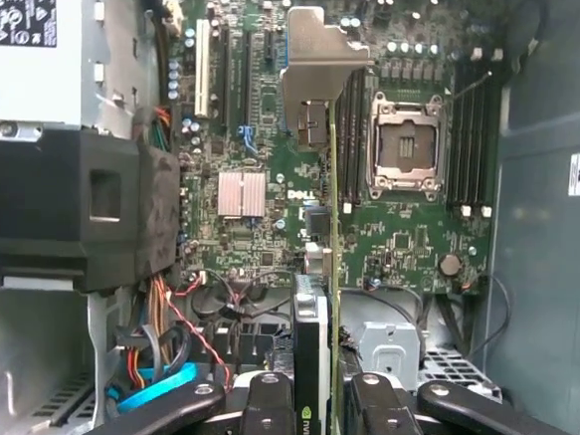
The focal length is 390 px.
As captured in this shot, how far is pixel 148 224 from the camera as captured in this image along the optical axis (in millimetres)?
287

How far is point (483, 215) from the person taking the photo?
37.1cm

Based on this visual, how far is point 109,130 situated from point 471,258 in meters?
0.343

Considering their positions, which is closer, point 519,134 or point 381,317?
point 519,134

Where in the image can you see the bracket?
(321, 57)

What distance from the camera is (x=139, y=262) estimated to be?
27.7cm

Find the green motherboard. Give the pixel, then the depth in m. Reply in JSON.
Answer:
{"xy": [405, 235], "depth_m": 0.387}

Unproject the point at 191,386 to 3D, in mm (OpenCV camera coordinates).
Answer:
(-25, 43, 99)

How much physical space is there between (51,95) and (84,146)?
3.5cm

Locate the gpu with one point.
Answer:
(333, 285)

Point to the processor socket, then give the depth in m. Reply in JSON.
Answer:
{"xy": [407, 144], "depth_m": 0.380}

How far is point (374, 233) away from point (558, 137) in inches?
6.71

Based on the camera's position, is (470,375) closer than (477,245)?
Yes

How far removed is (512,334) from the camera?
0.341 meters

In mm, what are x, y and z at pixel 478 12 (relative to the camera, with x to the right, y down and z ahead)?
(181, -198, 378)

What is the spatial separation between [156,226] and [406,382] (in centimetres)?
23.4

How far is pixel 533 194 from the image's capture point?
1.067 ft

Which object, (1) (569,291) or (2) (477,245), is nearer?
(1) (569,291)

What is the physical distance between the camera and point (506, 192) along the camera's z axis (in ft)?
1.201

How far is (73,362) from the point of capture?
0.356m

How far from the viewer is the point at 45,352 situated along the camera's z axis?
318 millimetres
